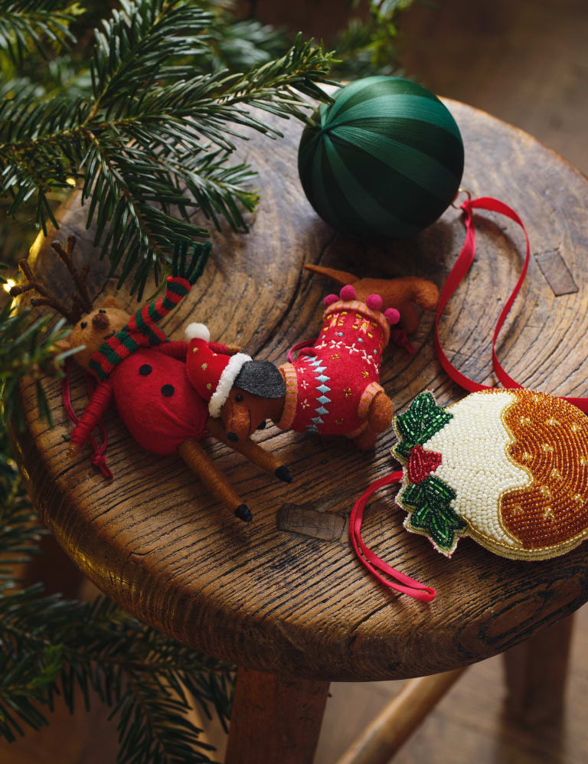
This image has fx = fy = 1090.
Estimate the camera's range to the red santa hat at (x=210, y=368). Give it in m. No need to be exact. 0.48
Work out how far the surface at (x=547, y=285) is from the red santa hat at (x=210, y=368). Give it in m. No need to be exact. 0.19
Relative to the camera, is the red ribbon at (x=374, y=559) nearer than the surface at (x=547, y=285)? yes
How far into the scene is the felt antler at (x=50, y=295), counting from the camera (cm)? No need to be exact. 52
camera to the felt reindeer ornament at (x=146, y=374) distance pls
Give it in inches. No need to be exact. 19
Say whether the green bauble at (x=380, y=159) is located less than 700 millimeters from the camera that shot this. yes
